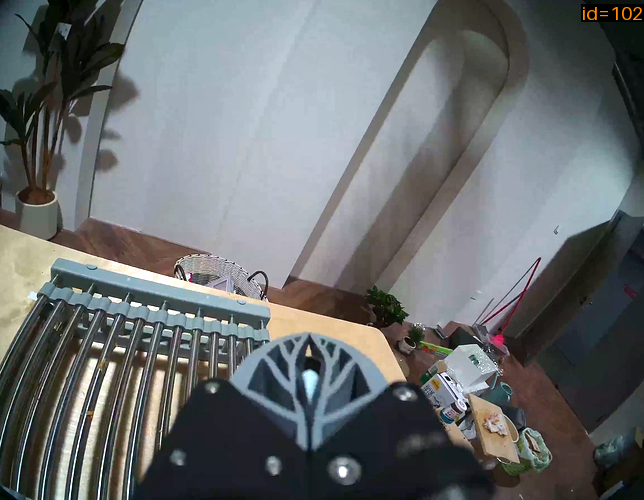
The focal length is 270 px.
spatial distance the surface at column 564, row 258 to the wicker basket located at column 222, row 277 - 361 cm
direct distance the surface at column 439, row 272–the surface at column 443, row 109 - 115 cm
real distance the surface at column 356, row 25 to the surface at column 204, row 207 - 126 cm
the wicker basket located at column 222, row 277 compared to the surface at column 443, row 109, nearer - the wicker basket located at column 222, row 277
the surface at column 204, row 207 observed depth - 161 cm
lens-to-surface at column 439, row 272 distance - 208 cm
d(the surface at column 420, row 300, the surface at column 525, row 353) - 196 cm
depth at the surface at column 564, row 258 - 280 cm
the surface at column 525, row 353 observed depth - 295 cm
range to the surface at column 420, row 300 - 220 cm
